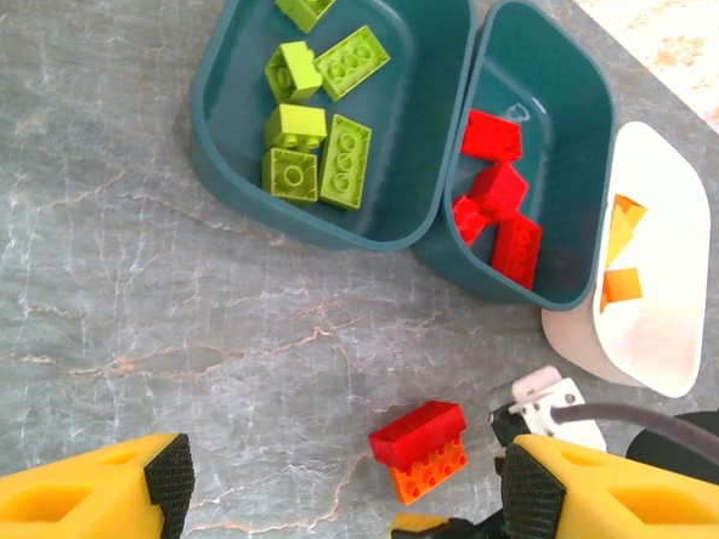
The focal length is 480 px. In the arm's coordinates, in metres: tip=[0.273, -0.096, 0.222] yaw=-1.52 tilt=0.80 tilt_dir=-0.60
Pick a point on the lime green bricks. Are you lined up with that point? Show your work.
Lime green bricks: at (345, 162)
Going straight down, the gripper lands at: (156, 391)
Error right in the picture ≈ 0.120 m
Error up in the picture ≈ 0.158 m
Picture right, in the arm's axes = (cos(yaw), sin(yaw)) = (cos(-1.52), sin(-1.52)) = (0.051, -0.999)
Picture up, in the arm's axes = (-sin(yaw), cos(yaw)) = (0.999, 0.051)
Move = error right × picture right + error up × picture up = 0.120 × (0.051, -0.999) + 0.158 × (0.999, 0.051) = (0.164, -0.112) m
Target = tip + move = (0.273, -0.096) + (0.164, -0.112) = (0.437, -0.208) m
Distance to move = √(0.164² + (-0.112)²) = 0.199 m
Lined up (within 0.02 m)? 0.199 ≥ 0.02, so no
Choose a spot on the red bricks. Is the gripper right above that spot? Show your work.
Red bricks: at (496, 188)
Going straight down, the gripper lands at: (156, 391)
Error right in the picture ≈ 0.247 m
Error up in the picture ≈ 0.152 m
Picture right, in the arm's axes = (cos(yaw), sin(yaw)) = (cos(-1.52), sin(-1.52)) = (0.051, -0.999)
Picture up, in the arm's axes = (-sin(yaw), cos(yaw)) = (0.999, 0.051)
Move = error right × picture right + error up × picture up = 0.247 × (0.051, -0.999) + 0.152 × (0.999, 0.051) = (0.164, -0.239) m
Target = tip + move = (0.273, -0.096) + (0.164, -0.239) = (0.437, -0.335) m
Distance to move = √(0.164² + (-0.239)²) = 0.290 m
Lined up (within 0.02 m)? 0.290 ≥ 0.02, so no
